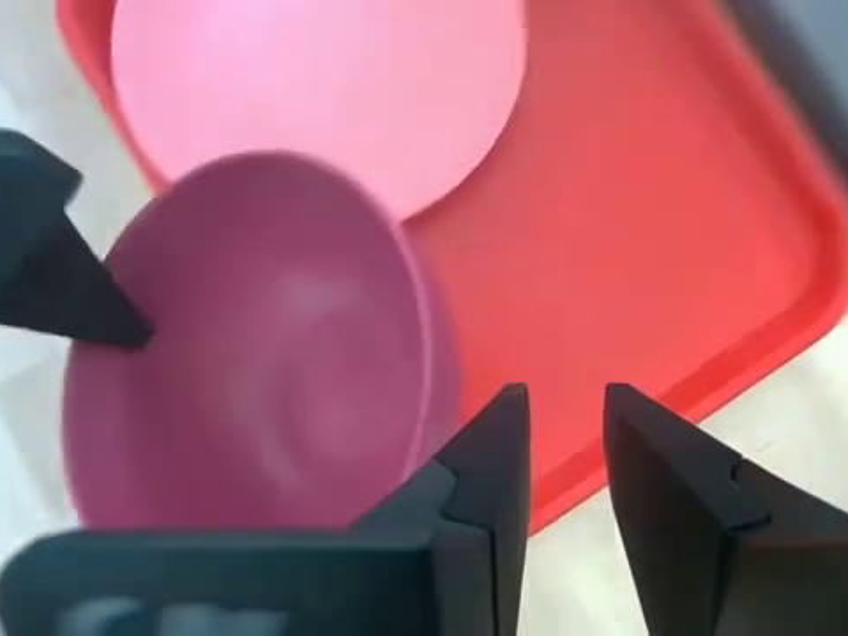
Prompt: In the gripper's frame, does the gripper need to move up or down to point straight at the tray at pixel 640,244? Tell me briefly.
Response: Move the gripper down.

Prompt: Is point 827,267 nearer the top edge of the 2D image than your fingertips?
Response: Yes.

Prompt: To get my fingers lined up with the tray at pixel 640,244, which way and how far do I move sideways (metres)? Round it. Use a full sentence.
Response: The off-center distance of the tray at pixel 640,244 from the gripper centerline is 0.08 metres to the right.

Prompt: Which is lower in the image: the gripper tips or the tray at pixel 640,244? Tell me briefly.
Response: The gripper tips are lower in the image.

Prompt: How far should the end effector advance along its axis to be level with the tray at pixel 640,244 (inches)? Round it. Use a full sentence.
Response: In the gripper's forward direction, the gap from the tips to the tray at pixel 640,244 measures 10 inches.

